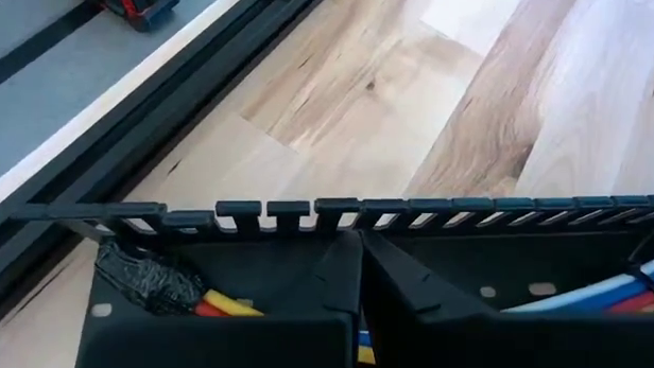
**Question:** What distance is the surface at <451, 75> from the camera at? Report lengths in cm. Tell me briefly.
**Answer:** The surface at <451, 75> sits about 17.8 cm away.

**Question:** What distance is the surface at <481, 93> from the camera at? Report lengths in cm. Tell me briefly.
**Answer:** The surface at <481, 93> sits about 17.6 cm away.

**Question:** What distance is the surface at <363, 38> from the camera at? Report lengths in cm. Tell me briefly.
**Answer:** The surface at <363, 38> sits about 18.2 cm away.

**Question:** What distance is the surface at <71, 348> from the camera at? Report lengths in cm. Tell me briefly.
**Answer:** The surface at <71, 348> sits about 11.6 cm away.

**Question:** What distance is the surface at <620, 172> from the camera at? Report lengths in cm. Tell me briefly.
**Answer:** The surface at <620, 172> sits about 16.6 cm away.

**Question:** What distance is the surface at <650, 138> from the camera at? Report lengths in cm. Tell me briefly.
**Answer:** The surface at <650, 138> sits about 17.6 cm away.

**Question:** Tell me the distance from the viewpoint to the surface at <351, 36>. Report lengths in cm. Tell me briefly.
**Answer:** About 18.1 cm from the camera.

